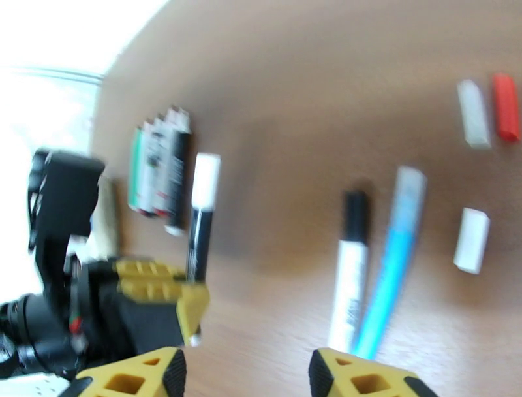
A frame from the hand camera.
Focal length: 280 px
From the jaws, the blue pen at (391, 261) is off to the right as seen in the photo.
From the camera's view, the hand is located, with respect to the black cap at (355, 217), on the left.
